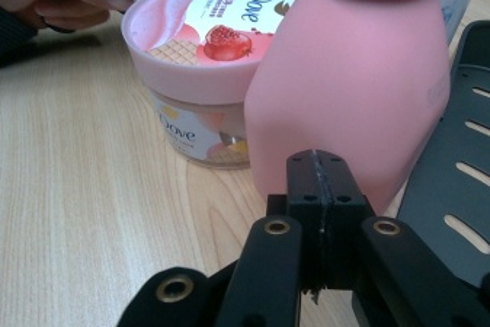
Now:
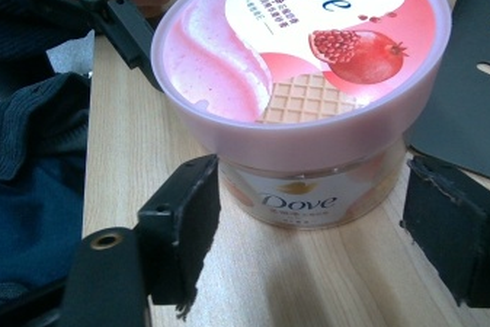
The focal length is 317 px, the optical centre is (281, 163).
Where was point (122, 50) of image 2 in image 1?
moved
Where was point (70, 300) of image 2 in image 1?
on the gripper
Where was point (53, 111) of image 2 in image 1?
out of view
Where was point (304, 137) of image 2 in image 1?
moved
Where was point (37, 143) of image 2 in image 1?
out of view
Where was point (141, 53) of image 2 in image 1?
moved
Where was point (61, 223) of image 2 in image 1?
out of view
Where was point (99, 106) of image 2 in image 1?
out of view
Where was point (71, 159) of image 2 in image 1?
out of view
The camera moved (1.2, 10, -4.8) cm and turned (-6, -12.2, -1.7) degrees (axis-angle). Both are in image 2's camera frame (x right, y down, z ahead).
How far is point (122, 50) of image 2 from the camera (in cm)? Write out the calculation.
Match in image 1: it moved, so can't triangulate
Depth ~ 12.9 cm
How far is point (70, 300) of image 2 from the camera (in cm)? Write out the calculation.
Match in image 1: it moves with the camera, so can't triangulate
Depth ~ 5.2 cm
